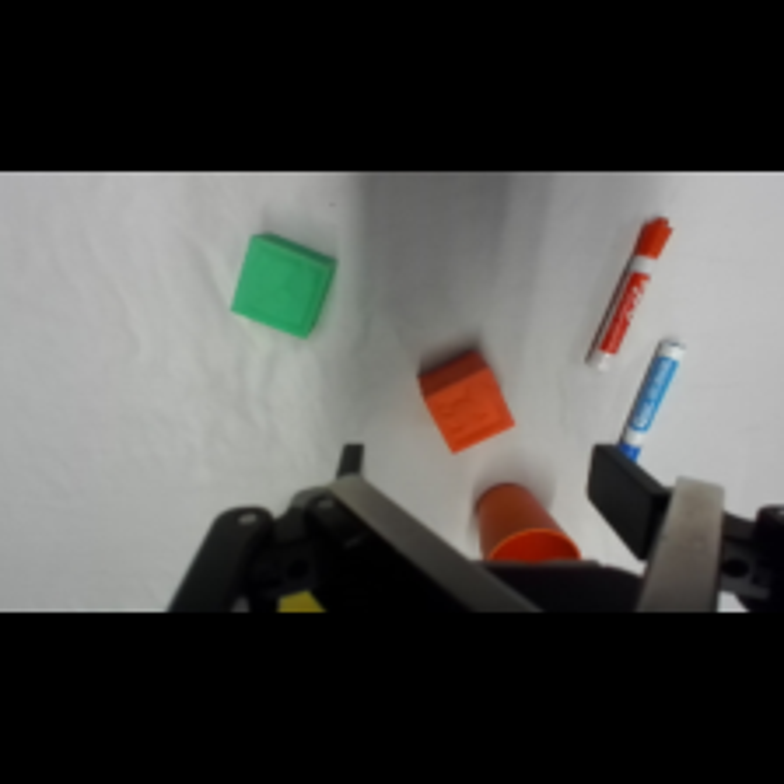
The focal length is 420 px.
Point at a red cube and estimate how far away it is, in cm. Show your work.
Pixel: (463, 397)
Edge pixels: (446, 359), (482, 439)
Size in pixels = √((482 − 446)² + (439 − 359)²) = 88 px
Actual size ≈ 7.6 cm
Distance = focal length × actual size ÷ size in pixels = 420 × 7.6 ÷ 88 = 36.3 cm
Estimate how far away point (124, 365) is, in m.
0.365
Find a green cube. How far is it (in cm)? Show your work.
Pixel: (285, 285)
Edge pixels: (270, 324), (296, 244)
Size in pixels = √((296 − 270)² + (324 − 244)²) = 84 px
Actual size ≈ 5.9 cm
Distance = focal length × actual size ÷ size in pixels = 420 × 5.9 ÷ 84 = 29.5 cm
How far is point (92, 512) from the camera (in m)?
0.415
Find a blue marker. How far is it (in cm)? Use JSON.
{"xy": [652, 397], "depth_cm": 37.8}
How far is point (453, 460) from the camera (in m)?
0.410
